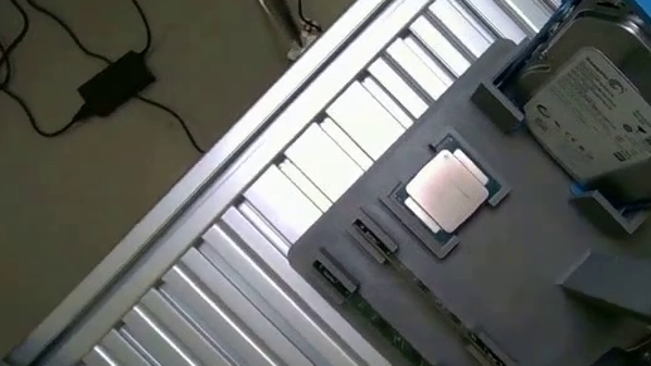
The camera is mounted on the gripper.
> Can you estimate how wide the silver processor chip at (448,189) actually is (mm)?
48
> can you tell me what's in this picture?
a grey tray holding computer parts sits on a metal roller or slatted surface, with a cabled black box on the floor beside it.
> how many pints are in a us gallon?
8 pints
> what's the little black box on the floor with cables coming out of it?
a power adapter
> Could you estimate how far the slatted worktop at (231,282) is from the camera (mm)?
340
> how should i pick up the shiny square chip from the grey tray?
hold it gently by its edges and avoid touching the contacts underneath.
